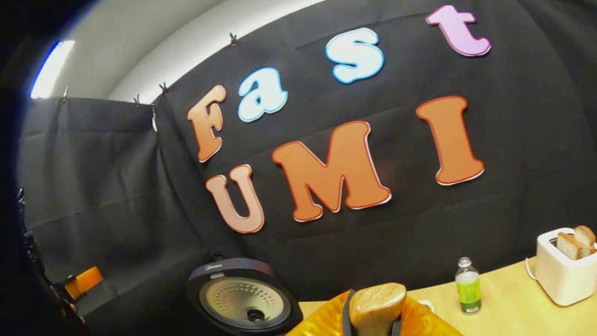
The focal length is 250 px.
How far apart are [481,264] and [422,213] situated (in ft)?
0.958

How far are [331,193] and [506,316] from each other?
0.648 metres

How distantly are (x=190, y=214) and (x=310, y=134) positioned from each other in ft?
2.401

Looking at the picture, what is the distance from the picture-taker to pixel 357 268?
730mm

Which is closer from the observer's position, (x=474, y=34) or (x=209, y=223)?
(x=474, y=34)

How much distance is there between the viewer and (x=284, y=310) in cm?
42.4

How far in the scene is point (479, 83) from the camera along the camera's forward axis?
530 millimetres

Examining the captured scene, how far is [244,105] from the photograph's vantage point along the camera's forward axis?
2.925ft

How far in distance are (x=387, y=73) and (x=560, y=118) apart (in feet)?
2.006

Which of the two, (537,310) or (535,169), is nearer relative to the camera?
(537,310)

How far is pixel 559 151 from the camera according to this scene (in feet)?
1.316

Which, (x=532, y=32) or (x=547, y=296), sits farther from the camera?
(x=532, y=32)

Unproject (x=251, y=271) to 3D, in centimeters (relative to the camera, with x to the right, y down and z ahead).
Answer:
(-9.4, 19.9, 38.4)

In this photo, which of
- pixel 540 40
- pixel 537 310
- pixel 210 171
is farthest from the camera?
pixel 210 171

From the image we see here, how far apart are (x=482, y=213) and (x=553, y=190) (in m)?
0.278

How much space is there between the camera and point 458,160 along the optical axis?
57.4 centimetres

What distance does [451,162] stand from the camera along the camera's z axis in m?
0.585

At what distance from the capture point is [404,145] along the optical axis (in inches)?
25.39

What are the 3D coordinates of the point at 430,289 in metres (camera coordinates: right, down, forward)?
(0.386, 0.433, 0.572)

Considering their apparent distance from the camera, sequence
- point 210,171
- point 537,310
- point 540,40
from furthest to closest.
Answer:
point 210,171, point 540,40, point 537,310

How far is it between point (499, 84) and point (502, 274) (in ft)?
2.221

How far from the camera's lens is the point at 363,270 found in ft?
2.363

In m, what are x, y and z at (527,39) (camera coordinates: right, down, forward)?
(0.723, -0.561, 0.421)
